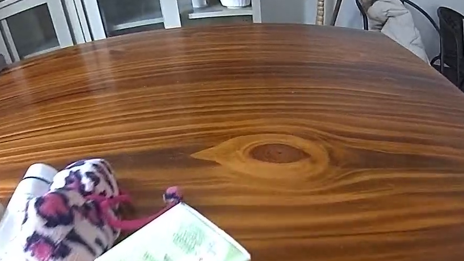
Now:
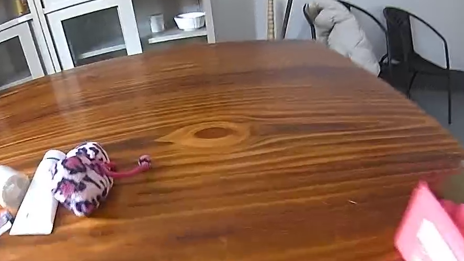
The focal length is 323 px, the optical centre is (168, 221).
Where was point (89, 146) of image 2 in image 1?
[86, 170]
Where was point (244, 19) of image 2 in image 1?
[293, 2]
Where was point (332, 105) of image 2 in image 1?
[425, 128]
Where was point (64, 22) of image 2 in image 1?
out of view
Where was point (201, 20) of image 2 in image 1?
out of view
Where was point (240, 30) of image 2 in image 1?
[288, 14]
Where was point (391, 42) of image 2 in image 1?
[444, 44]
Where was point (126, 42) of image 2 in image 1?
[164, 15]
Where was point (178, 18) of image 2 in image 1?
out of view
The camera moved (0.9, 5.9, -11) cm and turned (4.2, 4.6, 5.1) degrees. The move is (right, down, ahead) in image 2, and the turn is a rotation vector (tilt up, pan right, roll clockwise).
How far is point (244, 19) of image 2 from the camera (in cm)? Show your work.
Same point in image 1: (293, 2)
Lens distortion: too large to triangulate
Depth ≈ 167.6 cm
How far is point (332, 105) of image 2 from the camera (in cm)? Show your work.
Same point in image 1: (425, 128)
Lens distortion: too large to triangulate
Depth ≈ 37.4 cm
